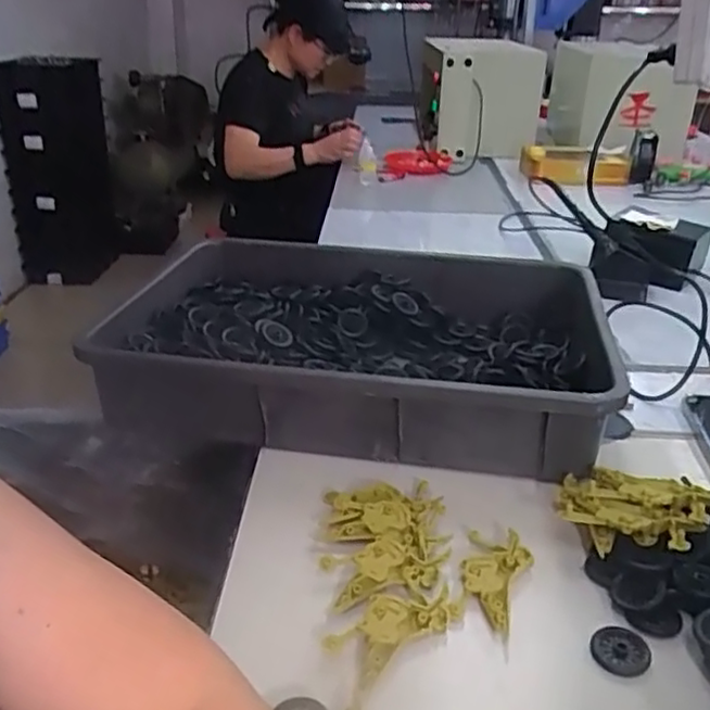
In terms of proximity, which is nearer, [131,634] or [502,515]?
[131,634]

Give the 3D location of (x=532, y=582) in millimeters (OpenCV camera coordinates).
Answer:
(134, 172, 535)

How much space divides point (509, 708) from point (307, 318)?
1.607 ft

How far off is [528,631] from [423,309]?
18.18 inches

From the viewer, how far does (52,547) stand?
0.291 meters

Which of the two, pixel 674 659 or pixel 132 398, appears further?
pixel 132 398

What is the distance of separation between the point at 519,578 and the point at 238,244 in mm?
582

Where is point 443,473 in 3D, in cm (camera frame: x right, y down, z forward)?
(8.1, 10.9, 65.0)

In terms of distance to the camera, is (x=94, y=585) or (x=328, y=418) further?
(x=328, y=418)

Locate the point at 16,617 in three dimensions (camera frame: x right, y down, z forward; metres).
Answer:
(-0.125, 0.097, 0.261)

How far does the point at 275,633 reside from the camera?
48.6 centimetres

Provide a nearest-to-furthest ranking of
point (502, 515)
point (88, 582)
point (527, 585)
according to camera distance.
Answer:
point (88, 582) → point (527, 585) → point (502, 515)

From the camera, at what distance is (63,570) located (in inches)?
11.28

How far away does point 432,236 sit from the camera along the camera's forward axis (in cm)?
146.1

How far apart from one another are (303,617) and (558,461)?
269 mm

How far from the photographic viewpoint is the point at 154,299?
83.9cm

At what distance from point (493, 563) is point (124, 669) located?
32.2cm

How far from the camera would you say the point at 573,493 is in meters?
0.587

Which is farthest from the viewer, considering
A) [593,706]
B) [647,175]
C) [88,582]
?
[647,175]

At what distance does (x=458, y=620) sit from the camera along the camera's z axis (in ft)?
1.637

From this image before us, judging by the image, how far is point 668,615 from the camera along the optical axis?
505 millimetres

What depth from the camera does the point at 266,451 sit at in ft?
2.206

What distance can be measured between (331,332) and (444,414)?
0.247 metres
